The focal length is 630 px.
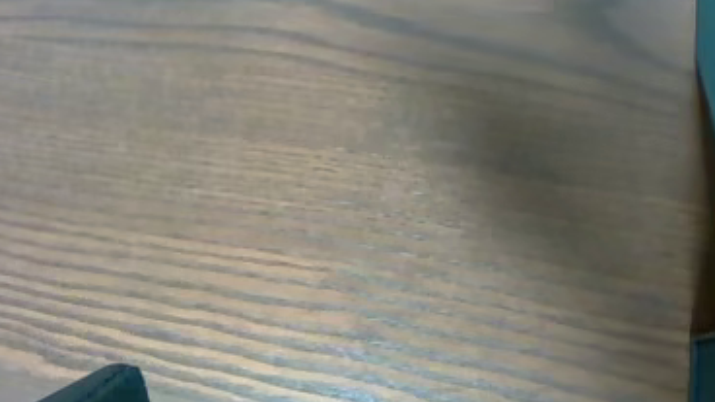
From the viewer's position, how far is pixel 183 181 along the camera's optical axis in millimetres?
378

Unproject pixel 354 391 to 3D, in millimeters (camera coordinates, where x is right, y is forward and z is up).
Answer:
(0, 333, -98)

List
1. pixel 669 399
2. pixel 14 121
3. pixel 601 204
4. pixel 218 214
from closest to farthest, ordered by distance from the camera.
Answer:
pixel 669 399 < pixel 601 204 < pixel 218 214 < pixel 14 121

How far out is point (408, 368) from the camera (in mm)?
332

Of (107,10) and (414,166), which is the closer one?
(414,166)

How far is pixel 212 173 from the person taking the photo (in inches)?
14.83

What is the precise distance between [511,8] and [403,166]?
122 mm

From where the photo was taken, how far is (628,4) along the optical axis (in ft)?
1.209

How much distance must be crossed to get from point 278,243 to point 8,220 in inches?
6.23

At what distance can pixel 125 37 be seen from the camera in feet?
1.344

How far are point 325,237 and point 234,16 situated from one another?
156mm

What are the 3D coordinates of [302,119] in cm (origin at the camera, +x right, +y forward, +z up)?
(-3.1, 37.8, 4.8)

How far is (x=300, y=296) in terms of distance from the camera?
1.150 feet

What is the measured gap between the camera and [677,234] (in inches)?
12.93

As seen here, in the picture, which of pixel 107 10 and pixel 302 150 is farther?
pixel 107 10

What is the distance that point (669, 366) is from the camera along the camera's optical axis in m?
0.312

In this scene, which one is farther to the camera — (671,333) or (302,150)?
(302,150)

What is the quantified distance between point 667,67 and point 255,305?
10.83 inches

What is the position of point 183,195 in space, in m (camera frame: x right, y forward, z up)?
(-0.098, 0.376, 0.004)

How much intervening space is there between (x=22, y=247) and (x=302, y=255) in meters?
0.160

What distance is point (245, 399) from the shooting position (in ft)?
1.117

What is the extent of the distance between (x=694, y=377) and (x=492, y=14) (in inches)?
9.30

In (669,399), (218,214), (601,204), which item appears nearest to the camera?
(669,399)
